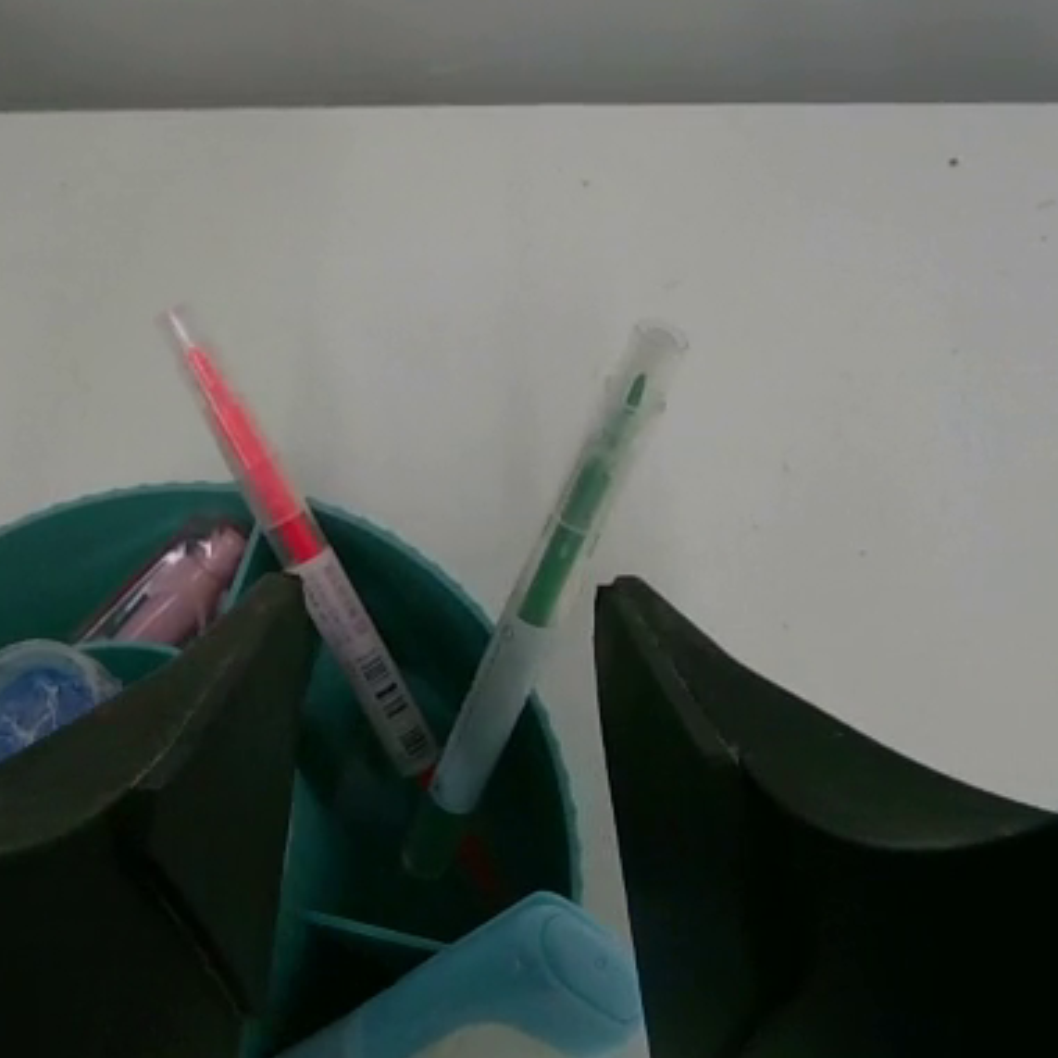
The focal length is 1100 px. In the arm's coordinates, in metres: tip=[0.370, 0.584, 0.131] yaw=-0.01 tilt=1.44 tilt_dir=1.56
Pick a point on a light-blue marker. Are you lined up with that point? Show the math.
Light-blue marker: pixel (490, 1006)
Where the gripper would land if lowered straight down: (458, 724)
Gap right in the picture ≈ 0.004 m
Gap up in the picture ≈ -0.046 m
Picture right, in the arm's axes = (cos(yaw), sin(yaw)) = (cos(-0.01), sin(-0.01)) = (1.000, -0.010)
Picture up, in the arm's axes = (-sin(yaw), cos(yaw)) = (0.010, 1.000)
Move = gap right × picture right + gap up × picture up = 0.004 × (1.000, -0.010) + (-0.046) × (0.010, 1.000) = (0.004, -0.046) m
New position = tip + move = (0.370, 0.584) + (0.004, -0.046) = (0.374, 0.538) m
Distance to move = √(0.004² + (-0.046)²) = 0.046 m
Lined up (within 0.02 m)? 0.046 ≥ 0.02, so no
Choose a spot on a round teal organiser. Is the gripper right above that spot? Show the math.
Round teal organiser: pixel (423, 578)
Where the gripper would land if lowered straight down: (458, 724)
Gap right in the picture ≈ -0.006 m
Gap up in the picture ≈ 0.029 m
Picture right, in the arm's axes = (cos(yaw), sin(yaw)) = (cos(-0.01), sin(-0.01)) = (1.000, -0.010)
Picture up, in the arm's axes = (-sin(yaw), cos(yaw)) = (0.010, 1.000)
Move = gap right × picture right + gap up × picture up = -0.006 × (1.000, -0.010) + 0.029 × (0.010, 1.000) = (-0.006, 0.029) m
New position = tip + move = (0.370, 0.584) + (-0.006, 0.029) = (0.364, 0.613) m
Distance to move = √((-0.006)² + 0.029²) = 0.030 m
Lined up (within 0.02 m)? 0.030 ≥ 0.02, so no
